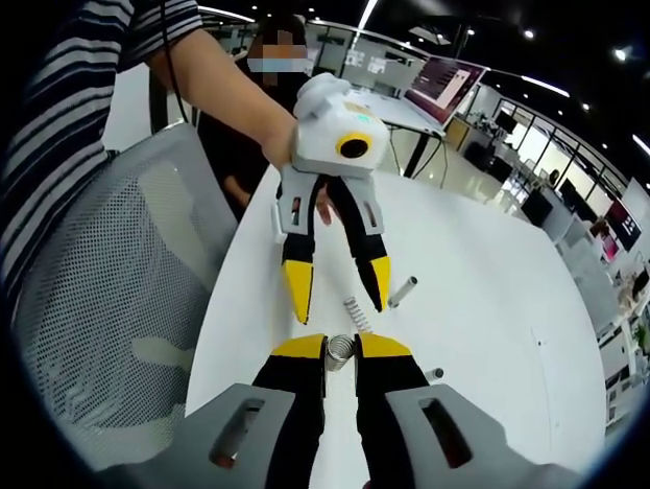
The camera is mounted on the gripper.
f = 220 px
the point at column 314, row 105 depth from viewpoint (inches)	5.8
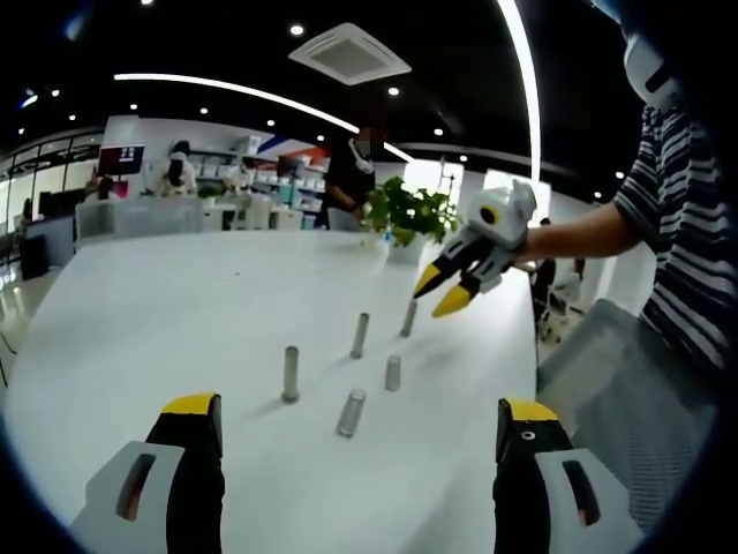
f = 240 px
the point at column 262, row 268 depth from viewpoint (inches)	22.2
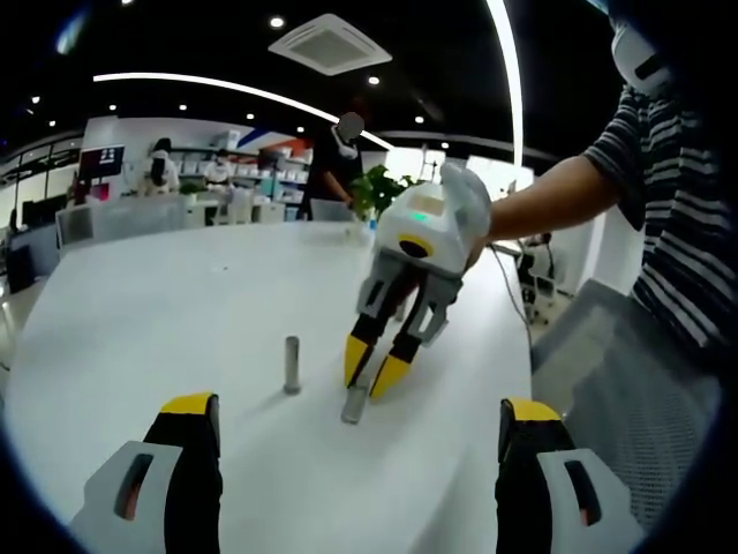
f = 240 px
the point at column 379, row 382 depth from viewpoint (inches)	7.9
